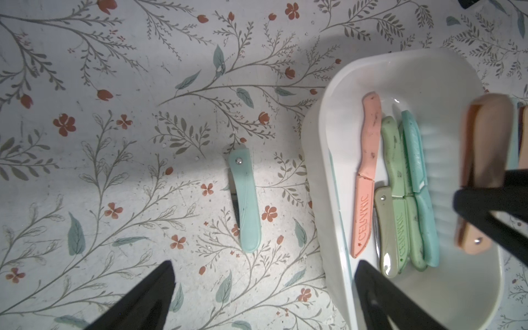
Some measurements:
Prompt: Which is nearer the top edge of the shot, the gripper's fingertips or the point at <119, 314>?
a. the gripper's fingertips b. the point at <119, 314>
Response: a.

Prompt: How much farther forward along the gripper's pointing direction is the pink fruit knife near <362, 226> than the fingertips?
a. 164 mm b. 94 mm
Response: b.

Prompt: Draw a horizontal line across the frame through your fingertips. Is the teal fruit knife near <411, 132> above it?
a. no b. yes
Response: b.

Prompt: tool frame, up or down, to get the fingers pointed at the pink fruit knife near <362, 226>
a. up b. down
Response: b.

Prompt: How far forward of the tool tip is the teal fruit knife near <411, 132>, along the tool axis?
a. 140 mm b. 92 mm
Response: a.

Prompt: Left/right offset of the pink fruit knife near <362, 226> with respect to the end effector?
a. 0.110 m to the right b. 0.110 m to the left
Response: a.

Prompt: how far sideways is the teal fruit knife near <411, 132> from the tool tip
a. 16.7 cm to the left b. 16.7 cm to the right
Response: b.

